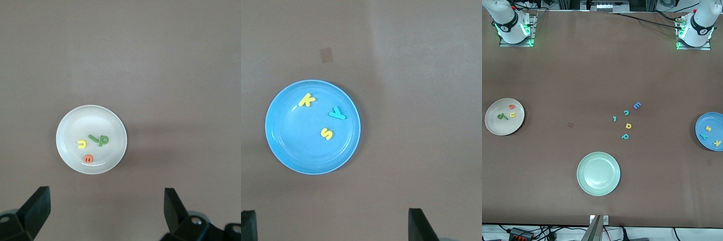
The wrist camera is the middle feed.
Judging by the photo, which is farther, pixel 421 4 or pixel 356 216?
pixel 356 216

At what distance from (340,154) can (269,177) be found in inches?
6.70

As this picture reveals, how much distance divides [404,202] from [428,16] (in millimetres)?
399

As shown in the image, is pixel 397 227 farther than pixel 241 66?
Yes

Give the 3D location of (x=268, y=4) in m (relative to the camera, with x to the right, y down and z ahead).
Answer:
(-0.194, -0.242, 0.522)

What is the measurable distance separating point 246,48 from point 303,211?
378mm

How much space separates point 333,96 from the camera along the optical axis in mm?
536

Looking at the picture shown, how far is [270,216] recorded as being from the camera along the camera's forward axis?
22.51 inches

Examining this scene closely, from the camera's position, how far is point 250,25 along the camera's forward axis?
526mm

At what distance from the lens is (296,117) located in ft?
1.78

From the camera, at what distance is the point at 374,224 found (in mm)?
578

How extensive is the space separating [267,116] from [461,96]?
0.41 m

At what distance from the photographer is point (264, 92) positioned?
541 millimetres

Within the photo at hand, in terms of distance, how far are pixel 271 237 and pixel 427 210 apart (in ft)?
1.17

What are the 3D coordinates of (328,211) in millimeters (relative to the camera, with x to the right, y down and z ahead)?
(-75, 204, 573)

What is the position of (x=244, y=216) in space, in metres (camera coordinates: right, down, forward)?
(-0.064, 0.052, 0.138)

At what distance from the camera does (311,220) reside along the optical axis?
1.884ft

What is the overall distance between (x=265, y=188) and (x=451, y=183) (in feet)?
1.34

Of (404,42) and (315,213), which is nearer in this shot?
(404,42)

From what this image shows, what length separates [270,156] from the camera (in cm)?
55.6

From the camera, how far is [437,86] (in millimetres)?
546
